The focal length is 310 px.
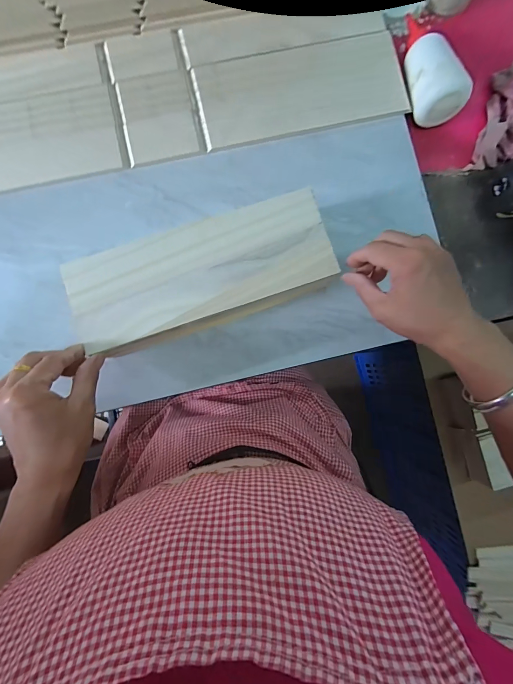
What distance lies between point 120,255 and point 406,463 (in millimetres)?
897

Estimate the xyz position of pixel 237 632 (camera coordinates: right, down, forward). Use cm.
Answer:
(-0.8, 11.8, 12.7)

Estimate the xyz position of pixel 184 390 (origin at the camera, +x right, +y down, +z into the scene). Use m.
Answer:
(-0.087, 0.060, 0.384)

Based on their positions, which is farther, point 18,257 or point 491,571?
point 491,571

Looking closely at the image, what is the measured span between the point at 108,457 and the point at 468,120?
681 millimetres

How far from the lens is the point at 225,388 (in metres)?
0.442

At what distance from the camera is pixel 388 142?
419mm

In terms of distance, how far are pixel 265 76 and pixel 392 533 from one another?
1.710ft

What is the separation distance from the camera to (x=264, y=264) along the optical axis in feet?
1.101

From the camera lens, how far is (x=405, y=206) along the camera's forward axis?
412 millimetres

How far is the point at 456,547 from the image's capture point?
2.414ft

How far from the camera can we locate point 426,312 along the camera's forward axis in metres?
0.271

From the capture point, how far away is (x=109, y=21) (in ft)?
1.302

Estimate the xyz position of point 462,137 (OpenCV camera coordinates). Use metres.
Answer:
(0.291, -0.288, 0.442)

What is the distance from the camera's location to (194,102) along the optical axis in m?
0.409

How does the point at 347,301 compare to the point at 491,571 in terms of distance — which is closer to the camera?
the point at 347,301

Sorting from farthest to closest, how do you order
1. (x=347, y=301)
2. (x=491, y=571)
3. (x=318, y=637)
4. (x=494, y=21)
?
(x=491, y=571) > (x=494, y=21) > (x=347, y=301) > (x=318, y=637)

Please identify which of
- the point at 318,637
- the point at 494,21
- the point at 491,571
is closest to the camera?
the point at 318,637

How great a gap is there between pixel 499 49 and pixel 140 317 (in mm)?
640

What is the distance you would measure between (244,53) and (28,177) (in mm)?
330

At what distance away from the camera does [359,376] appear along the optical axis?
1.040 meters

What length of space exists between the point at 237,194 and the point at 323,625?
420 millimetres
